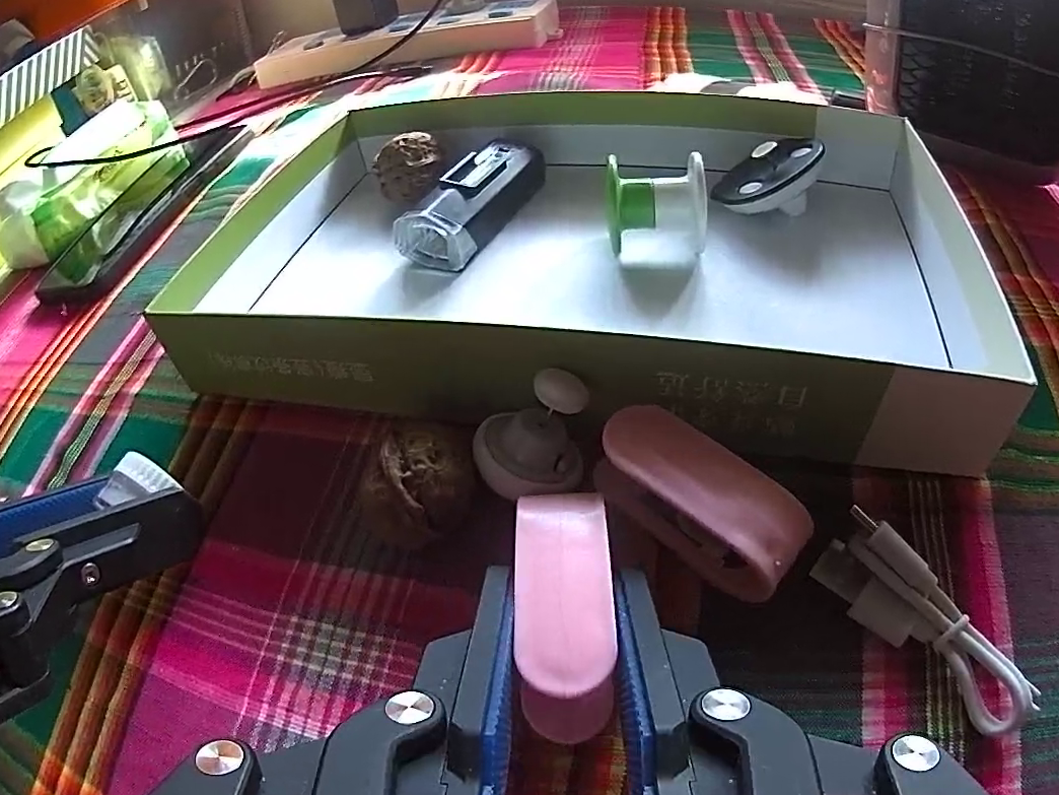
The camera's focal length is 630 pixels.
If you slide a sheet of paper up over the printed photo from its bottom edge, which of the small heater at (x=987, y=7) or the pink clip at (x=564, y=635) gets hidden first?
the pink clip
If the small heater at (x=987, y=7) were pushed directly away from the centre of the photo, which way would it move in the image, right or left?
right
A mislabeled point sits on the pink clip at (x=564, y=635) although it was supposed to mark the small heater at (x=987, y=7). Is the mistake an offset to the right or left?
left
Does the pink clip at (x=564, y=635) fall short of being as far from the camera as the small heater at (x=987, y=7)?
yes
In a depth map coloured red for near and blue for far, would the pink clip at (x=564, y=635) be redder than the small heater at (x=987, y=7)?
yes
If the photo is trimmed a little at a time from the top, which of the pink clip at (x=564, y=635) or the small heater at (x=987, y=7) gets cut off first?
the small heater
